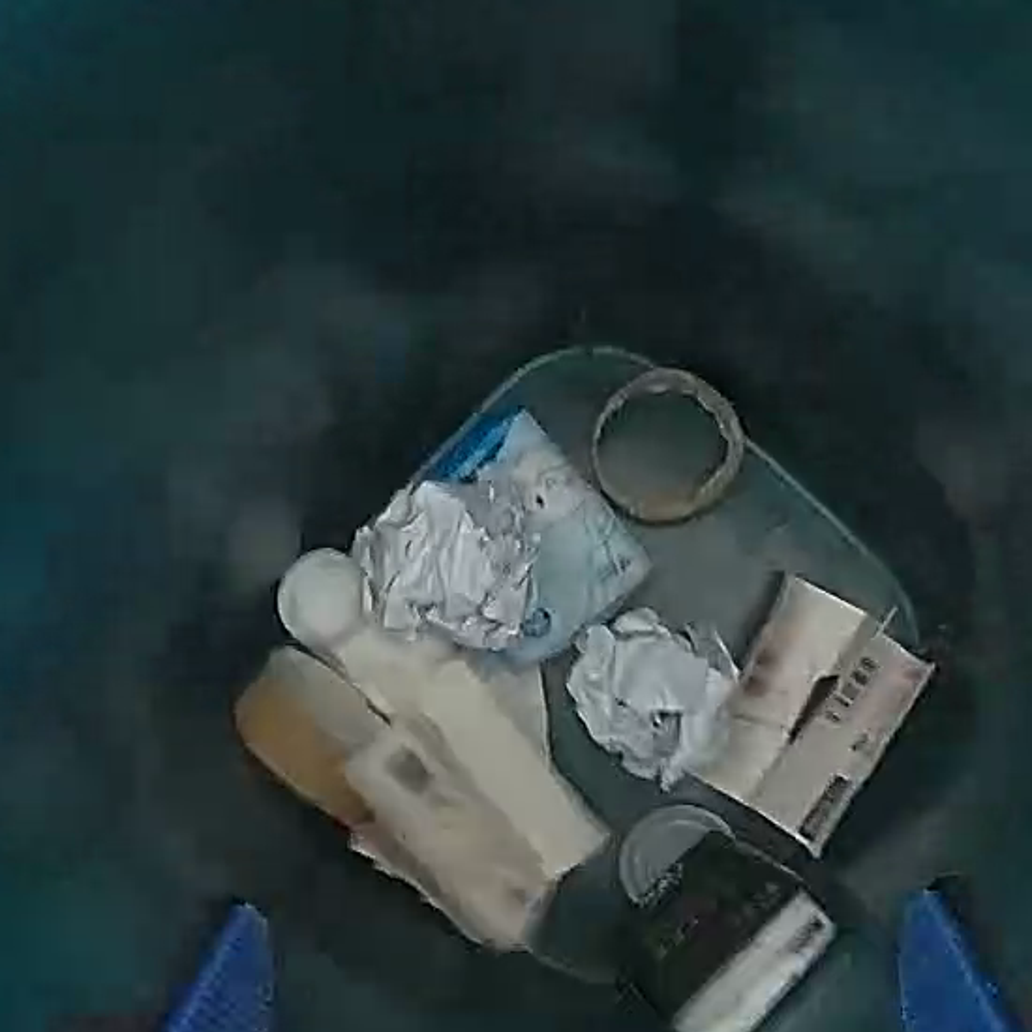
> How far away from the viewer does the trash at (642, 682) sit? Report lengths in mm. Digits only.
349
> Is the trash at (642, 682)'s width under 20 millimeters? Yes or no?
No
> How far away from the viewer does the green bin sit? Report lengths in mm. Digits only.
193
